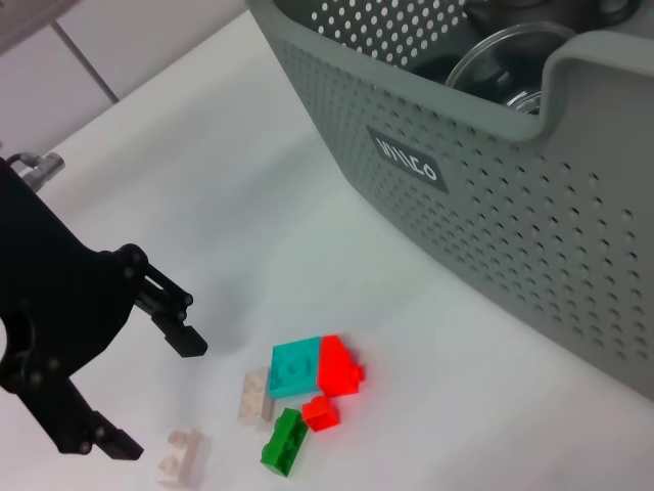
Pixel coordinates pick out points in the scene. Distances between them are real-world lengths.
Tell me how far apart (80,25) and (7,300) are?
21.33 inches

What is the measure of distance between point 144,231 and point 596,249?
0.40 meters

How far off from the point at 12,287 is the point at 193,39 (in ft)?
1.89

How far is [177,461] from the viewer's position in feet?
1.14

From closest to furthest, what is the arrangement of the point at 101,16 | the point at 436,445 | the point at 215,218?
the point at 436,445 < the point at 215,218 < the point at 101,16

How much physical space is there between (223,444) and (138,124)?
424 mm

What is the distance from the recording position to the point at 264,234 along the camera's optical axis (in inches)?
17.92

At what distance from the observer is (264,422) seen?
13.52 inches

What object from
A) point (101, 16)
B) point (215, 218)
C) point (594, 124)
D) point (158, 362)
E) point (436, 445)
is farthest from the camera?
point (101, 16)

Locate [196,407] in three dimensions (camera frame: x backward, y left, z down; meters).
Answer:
(-0.377, 0.083, 0.096)

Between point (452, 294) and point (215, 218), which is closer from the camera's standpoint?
point (452, 294)

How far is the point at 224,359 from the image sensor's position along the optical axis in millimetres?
392

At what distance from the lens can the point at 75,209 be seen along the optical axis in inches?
23.71

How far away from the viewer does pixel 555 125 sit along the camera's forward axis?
0.17 meters

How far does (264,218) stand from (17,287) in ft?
0.78

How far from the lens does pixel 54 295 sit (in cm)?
25.8

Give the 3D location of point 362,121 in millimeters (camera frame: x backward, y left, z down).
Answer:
(-301, -14, -62)

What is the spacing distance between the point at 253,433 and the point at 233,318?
89 mm

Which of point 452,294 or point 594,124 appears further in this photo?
point 452,294

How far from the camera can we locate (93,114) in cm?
73.8

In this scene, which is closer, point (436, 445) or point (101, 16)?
point (436, 445)

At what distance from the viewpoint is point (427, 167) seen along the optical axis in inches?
10.67

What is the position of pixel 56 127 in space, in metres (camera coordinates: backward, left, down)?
(-0.726, 0.321, -0.141)
